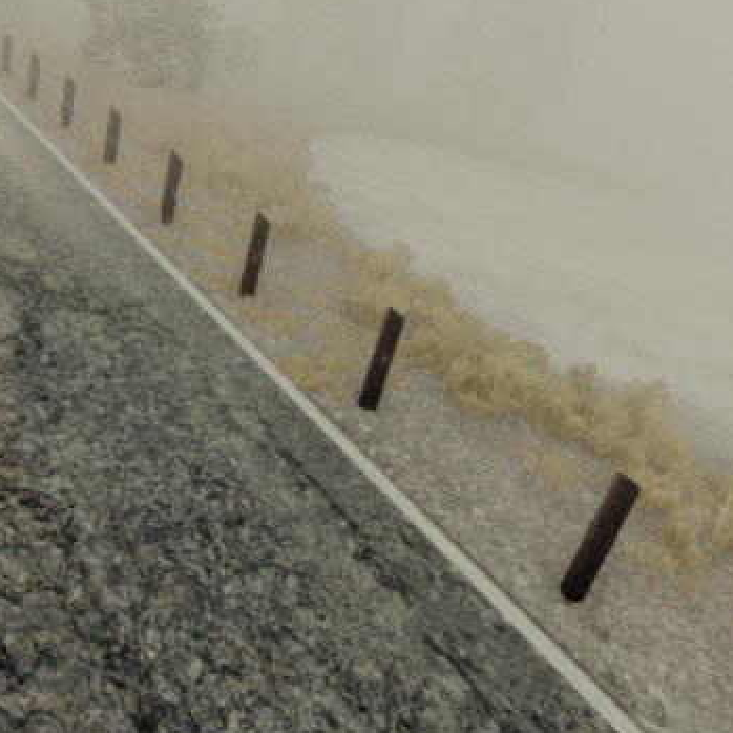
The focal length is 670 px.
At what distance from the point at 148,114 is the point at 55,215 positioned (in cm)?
963

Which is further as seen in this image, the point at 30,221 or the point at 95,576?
the point at 30,221

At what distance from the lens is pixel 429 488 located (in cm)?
558

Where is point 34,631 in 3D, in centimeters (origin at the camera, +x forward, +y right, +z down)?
(319, -151, 120)

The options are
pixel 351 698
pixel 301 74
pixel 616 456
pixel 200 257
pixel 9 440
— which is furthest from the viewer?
pixel 301 74

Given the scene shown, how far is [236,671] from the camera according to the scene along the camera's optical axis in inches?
130

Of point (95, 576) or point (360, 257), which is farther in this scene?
point (360, 257)

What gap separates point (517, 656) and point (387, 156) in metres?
24.6

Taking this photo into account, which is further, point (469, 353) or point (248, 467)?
point (469, 353)

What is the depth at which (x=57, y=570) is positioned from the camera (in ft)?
11.6

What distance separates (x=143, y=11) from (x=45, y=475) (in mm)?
19069

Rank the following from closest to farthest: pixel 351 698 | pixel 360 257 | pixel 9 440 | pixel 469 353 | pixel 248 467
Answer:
pixel 351 698, pixel 9 440, pixel 248 467, pixel 469 353, pixel 360 257

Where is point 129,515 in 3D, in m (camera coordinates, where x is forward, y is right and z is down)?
(4.04, -1.38, 0.86)

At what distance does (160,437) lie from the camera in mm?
4825

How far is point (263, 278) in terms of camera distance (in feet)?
29.6

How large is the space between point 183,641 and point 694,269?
24272 millimetres

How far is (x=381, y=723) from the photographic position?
10.8 ft

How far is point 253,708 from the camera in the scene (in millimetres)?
3159

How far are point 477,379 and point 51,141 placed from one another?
9014 mm

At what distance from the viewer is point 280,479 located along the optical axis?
4815 mm
